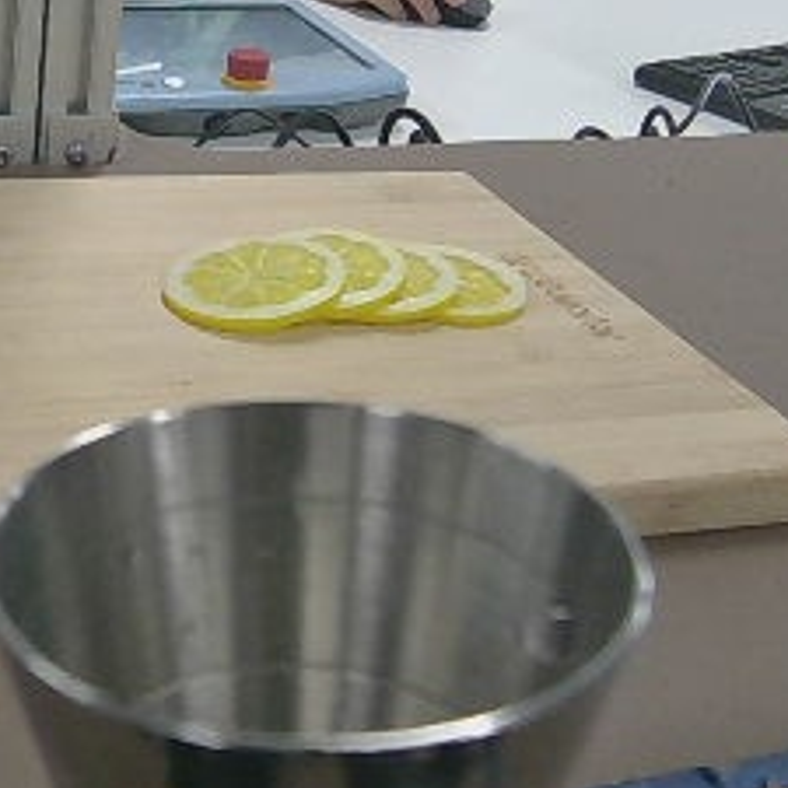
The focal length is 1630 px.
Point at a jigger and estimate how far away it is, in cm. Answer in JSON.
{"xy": [316, 639], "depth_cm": 15.8}
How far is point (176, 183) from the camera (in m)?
0.62
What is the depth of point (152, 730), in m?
0.12
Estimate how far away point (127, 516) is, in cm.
15.1
